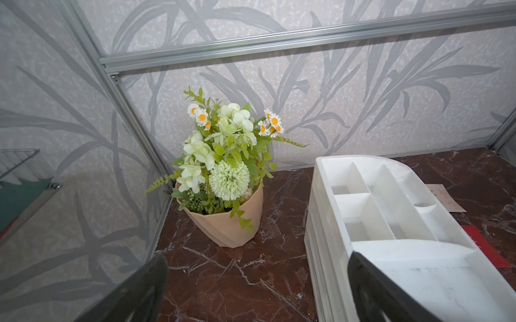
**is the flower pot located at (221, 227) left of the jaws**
Yep.

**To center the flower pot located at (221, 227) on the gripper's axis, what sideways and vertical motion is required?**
7 centimetres left, then 20 centimetres down.

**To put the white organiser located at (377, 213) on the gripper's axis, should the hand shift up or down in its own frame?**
Down.

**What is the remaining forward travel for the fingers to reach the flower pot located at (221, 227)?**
About 21 centimetres.

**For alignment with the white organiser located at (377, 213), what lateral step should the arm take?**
17 centimetres right.

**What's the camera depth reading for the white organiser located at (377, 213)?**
About 26 centimetres.

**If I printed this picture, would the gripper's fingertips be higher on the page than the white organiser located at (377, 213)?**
Nope.

